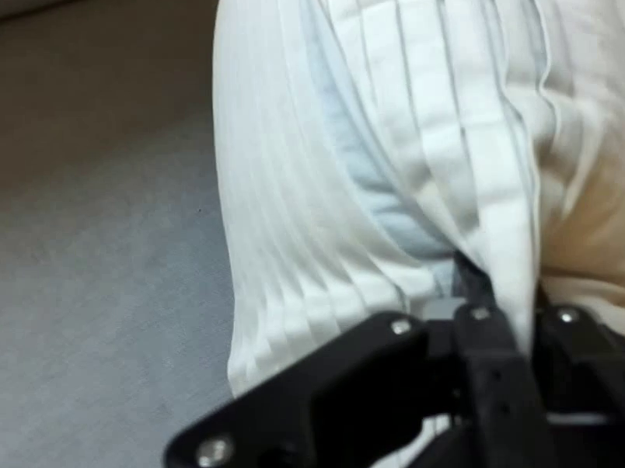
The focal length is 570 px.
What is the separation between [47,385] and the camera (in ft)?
1.382

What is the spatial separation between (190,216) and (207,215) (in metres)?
0.013

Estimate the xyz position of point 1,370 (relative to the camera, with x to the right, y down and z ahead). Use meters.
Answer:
(-0.213, 0.095, 0.421)

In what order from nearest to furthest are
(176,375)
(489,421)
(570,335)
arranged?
1. (489,421)
2. (570,335)
3. (176,375)

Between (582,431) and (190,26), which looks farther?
(190,26)

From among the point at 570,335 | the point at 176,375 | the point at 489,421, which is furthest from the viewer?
the point at 176,375

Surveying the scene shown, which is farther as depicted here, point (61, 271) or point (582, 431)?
point (61, 271)

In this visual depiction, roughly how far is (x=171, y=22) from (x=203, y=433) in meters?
0.426

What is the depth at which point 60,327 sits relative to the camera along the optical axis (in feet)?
1.399

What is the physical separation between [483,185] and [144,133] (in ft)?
1.171

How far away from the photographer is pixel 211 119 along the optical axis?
451mm

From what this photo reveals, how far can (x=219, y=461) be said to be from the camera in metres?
0.085

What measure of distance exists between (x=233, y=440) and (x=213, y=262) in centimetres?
35.3

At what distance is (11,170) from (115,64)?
0.108 m

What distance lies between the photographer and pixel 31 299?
0.428 metres

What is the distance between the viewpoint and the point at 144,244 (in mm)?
436

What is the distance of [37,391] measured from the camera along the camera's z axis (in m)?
0.420

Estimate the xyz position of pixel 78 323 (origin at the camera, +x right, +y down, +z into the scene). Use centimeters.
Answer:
(-16.4, 6.4, 42.7)

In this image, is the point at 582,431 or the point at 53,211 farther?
the point at 53,211

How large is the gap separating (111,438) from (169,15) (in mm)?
317

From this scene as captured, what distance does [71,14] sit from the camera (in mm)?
455

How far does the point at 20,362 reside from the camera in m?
0.422

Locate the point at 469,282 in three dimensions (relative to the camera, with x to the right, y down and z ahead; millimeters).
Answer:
(40, 13, 142)
